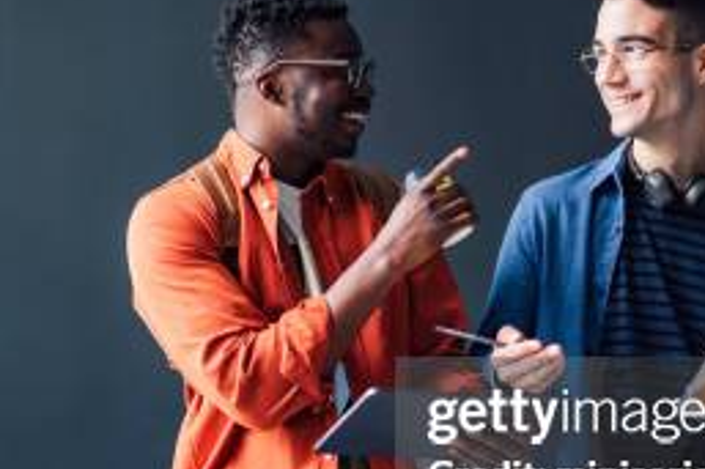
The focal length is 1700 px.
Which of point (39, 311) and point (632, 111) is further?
point (39, 311)

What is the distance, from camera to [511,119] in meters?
5.10

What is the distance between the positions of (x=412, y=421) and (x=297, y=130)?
0.43 metres

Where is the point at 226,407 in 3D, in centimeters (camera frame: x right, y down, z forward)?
(-16, 22, 219)

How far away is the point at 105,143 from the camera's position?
4878mm

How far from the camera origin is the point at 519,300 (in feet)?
8.20

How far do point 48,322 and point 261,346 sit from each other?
110 inches

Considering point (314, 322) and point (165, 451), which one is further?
point (165, 451)

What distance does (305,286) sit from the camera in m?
2.38

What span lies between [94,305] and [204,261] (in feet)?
8.69

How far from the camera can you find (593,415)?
7.97 feet

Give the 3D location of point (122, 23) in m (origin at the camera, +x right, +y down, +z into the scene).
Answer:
(-0.66, -0.61, 4.88)

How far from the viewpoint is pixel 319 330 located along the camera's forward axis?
2.17 meters

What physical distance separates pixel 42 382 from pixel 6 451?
22 cm

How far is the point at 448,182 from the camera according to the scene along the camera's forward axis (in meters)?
2.29

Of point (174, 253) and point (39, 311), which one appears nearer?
point (174, 253)

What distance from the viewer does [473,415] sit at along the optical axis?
2370 millimetres

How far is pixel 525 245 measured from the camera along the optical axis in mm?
2515

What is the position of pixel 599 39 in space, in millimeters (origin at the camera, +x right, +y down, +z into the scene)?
(370, -293, 2593)

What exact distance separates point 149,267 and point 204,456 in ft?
0.88

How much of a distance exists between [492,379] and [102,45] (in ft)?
9.00
